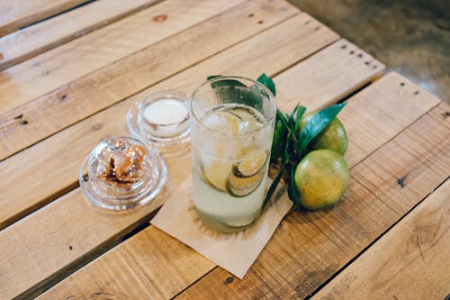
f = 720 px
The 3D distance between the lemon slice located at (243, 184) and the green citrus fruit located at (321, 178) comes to 8.4cm.
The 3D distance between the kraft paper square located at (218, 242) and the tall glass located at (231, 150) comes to 11.4cm.
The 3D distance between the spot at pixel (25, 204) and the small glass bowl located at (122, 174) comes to 9.7cm.
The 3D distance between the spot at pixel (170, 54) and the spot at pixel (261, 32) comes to 11.8cm.
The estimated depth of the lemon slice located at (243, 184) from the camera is 62.4cm.
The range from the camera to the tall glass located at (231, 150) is 60.0cm.
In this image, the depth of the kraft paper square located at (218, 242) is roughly 67.3cm.
